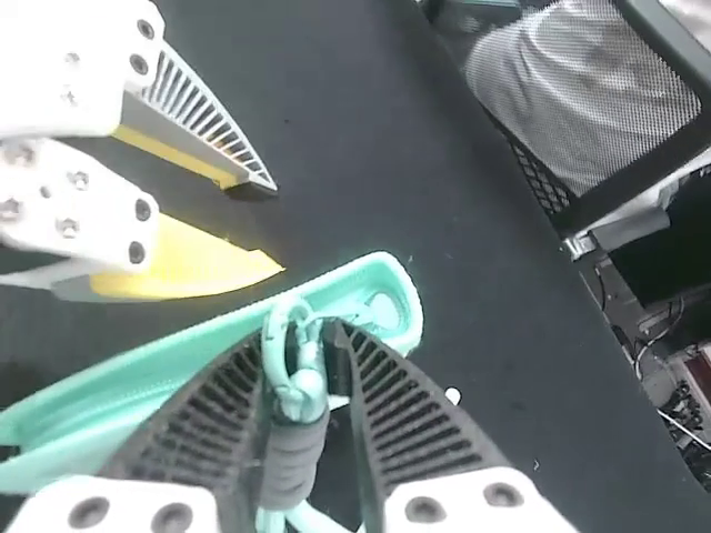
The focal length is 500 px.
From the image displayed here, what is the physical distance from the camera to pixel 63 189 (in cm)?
11.2

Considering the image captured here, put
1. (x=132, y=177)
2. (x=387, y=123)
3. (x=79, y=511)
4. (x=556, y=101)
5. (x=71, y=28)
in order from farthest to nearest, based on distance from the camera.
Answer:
(x=556, y=101) → (x=387, y=123) → (x=132, y=177) → (x=71, y=28) → (x=79, y=511)

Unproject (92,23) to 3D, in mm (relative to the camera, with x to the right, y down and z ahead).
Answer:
(-62, -57, 122)

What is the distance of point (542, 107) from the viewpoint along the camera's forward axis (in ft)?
2.245

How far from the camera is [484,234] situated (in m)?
0.475

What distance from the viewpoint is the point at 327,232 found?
1.340 feet

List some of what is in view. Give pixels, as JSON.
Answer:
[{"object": "mesh chair", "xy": [578, 100]}]

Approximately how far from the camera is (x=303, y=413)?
121mm

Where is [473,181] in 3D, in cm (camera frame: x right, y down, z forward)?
(12.4, -7.8, 49.9)

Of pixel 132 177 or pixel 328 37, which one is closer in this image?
pixel 132 177

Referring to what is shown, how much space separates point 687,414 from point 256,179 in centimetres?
178.1

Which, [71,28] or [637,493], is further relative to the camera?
[637,493]

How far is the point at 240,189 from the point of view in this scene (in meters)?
0.191

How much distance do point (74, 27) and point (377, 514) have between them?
0.400 ft

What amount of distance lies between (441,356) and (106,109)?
13.01 inches

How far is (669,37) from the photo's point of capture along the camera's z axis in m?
0.469

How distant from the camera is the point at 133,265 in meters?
0.123

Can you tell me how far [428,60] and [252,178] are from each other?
0.429 m
